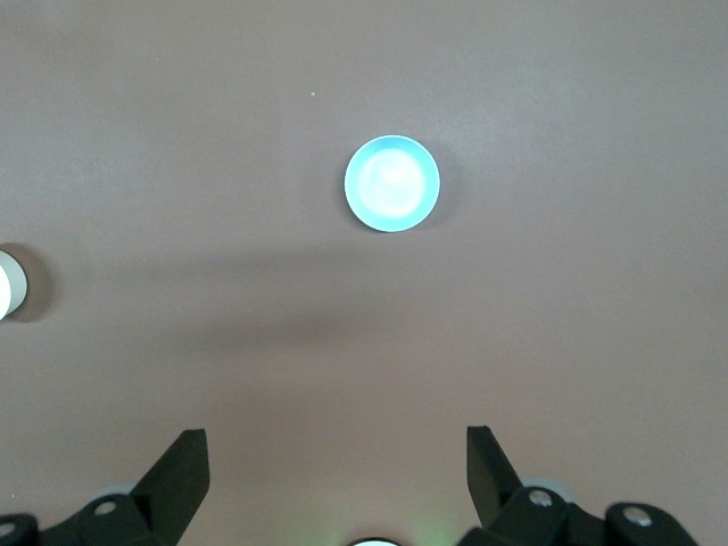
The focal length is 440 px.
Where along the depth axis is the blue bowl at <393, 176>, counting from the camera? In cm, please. ~59.1cm
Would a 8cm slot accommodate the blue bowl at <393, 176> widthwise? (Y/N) N
